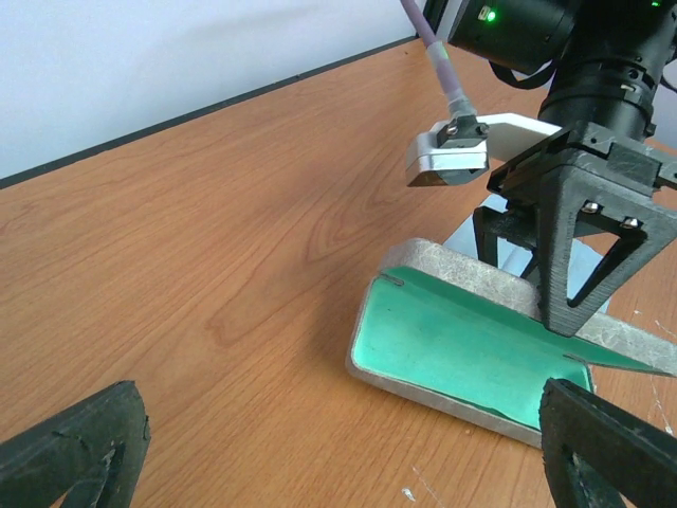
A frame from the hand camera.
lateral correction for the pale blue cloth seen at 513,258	Right.
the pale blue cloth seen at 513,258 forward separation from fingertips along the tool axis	0.26 m.
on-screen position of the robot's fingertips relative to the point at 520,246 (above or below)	Below.
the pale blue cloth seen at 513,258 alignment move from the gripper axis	Right: 0.15 m, down: 0.08 m.
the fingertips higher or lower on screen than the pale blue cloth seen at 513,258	Lower.
